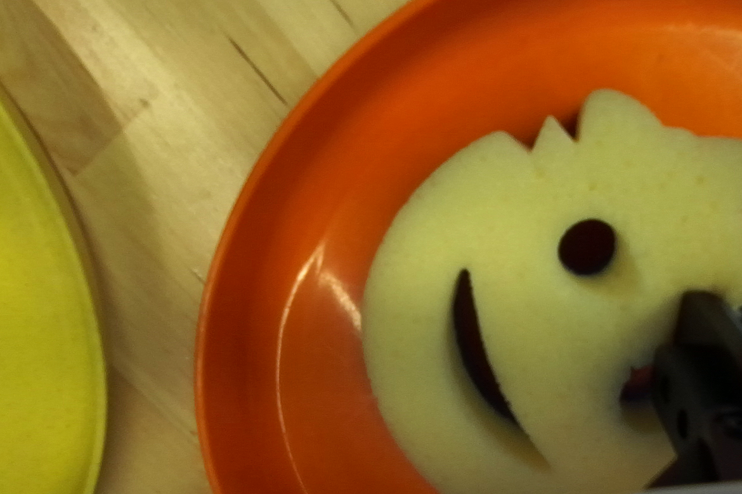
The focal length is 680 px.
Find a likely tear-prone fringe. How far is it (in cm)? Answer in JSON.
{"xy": [718, 168], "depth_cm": 14.8}
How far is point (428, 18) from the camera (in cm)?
15.4
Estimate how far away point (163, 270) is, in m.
0.199
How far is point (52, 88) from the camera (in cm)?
18.0
